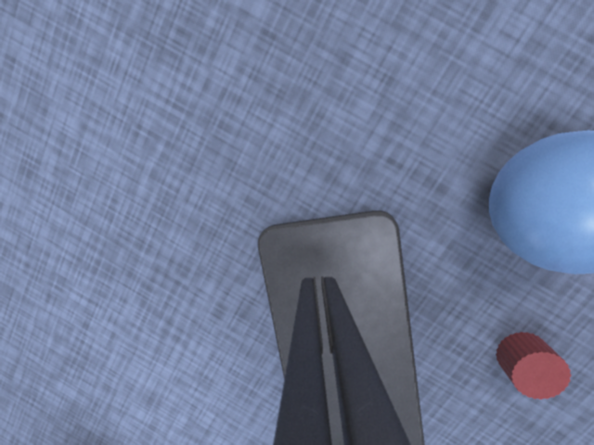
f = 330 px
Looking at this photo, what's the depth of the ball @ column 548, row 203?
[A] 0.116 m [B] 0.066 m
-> [A]
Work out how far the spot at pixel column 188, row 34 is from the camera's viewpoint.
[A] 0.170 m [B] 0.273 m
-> [A]
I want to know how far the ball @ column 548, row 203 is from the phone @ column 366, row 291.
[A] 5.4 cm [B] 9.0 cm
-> [B]
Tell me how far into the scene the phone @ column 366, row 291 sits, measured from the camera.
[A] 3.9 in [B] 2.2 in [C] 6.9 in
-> [C]
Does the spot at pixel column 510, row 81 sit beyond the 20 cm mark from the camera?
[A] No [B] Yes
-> [A]
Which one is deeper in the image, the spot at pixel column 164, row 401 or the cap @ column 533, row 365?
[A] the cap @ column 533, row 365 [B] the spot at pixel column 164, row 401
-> [B]
